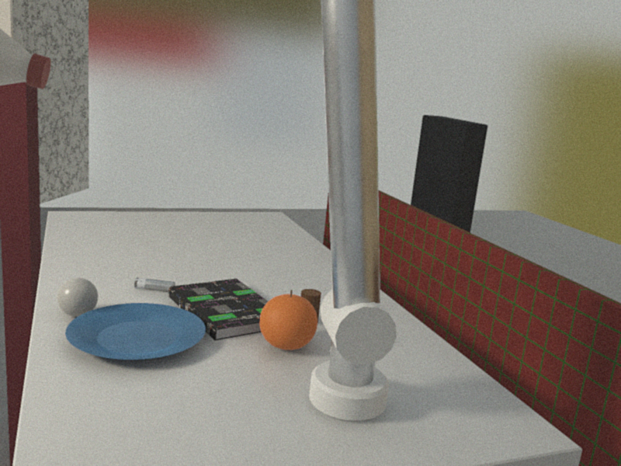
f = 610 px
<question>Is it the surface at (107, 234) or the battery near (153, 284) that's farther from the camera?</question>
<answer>The surface at (107, 234)</answer>
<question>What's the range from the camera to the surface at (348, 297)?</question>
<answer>Approx. 67.3 cm</answer>
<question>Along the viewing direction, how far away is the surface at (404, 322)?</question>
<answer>Approx. 99.1 cm</answer>
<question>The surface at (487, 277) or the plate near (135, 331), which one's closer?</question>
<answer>The plate near (135, 331)</answer>
